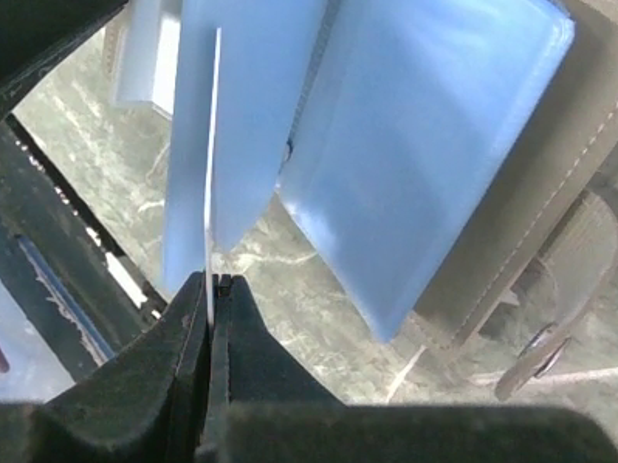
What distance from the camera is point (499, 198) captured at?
0.174 metres

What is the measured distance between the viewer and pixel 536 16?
0.422 ft

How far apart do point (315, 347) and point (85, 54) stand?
0.150m

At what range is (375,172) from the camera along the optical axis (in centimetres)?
16.3

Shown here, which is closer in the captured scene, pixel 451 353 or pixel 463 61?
pixel 463 61

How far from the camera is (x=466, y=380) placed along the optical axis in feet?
0.674

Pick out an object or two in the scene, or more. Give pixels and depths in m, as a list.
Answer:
- silvery-grey card (214, 143): 0.144 m

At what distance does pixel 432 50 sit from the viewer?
142mm

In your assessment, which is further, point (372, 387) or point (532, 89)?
point (372, 387)

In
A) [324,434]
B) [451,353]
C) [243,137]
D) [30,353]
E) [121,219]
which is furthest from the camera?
[30,353]

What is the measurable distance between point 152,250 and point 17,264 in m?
0.137

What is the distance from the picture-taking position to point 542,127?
16.0 centimetres

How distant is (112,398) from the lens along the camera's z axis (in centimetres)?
7.9

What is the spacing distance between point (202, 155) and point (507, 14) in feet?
0.224

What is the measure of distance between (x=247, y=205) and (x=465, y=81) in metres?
0.063

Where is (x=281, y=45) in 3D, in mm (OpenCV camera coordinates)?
(-6, -41, 146)

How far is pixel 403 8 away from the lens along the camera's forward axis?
0.471ft

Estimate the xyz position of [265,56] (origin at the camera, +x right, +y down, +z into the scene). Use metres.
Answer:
(-0.010, -0.038, 0.144)
